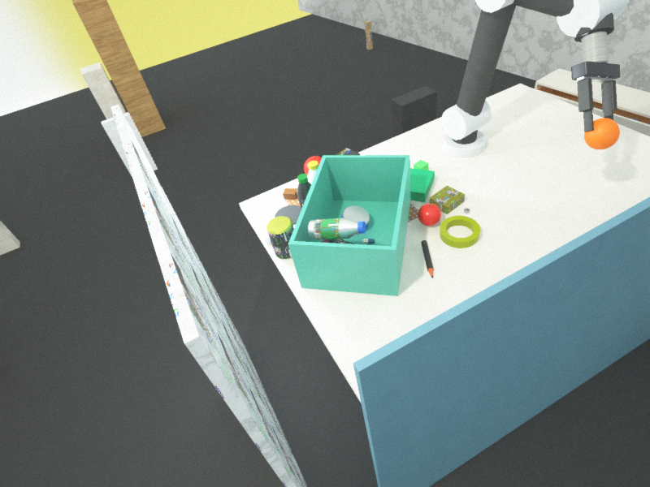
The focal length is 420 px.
farther of the bottle at pixel (335, 229) and the box at pixel (447, 199): the box
the marker at pixel (427, 257) vs the spot at pixel (227, 236) closest: the marker at pixel (427, 257)
the spot at pixel (362, 179) z distance from camera: 4.3 ft
distance camera to the spot at pixel (286, 247): 3.9 ft
the spot at pixel (392, 178) z distance from camera: 4.2 ft
